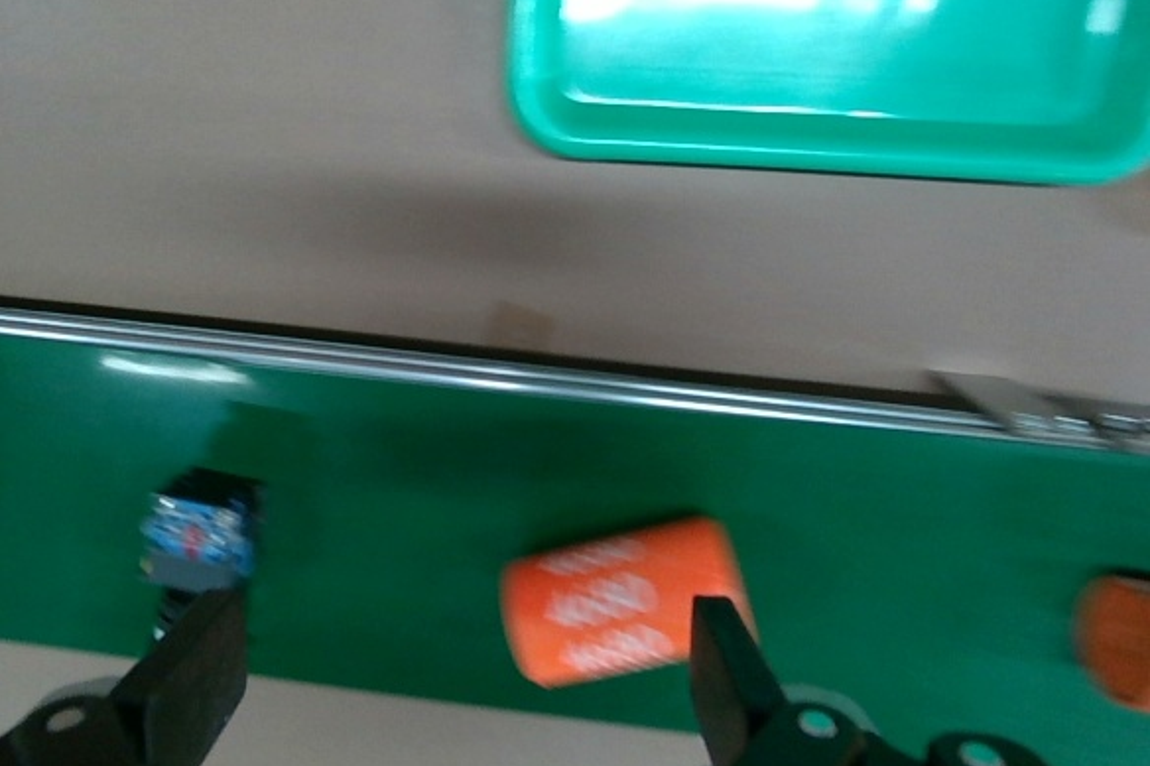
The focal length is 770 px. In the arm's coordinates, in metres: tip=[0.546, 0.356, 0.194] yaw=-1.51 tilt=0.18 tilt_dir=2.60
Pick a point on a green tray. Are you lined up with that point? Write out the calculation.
Green tray: at (871, 18)
Going straight down, the gripper lands at: (527, 408)
Gap right in the picture ≈ 0.133 m
Gap up in the picture ≈ 0.144 m
Picture right, in the arm's axes = (cos(yaw), sin(yaw)) = (cos(-1.51), sin(-1.51)) = (0.061, -0.998)
Picture up, in the arm's axes = (-sin(yaw), cos(yaw)) = (0.998, 0.061)
Move = gap right * picture right + gap up * picture up = 0.133 * (0.061, -0.998) + 0.144 * (0.998, 0.061) = (0.152, -0.124) m
Target = tip + move = (0.546, 0.356) + (0.152, -0.124) = (0.698, 0.232) m
Distance to move = sqrt(0.152^2 + (-0.124)^2) = 0.196 m
Lined up (within 0.02 m)? 0.196 >= 0.02, so no
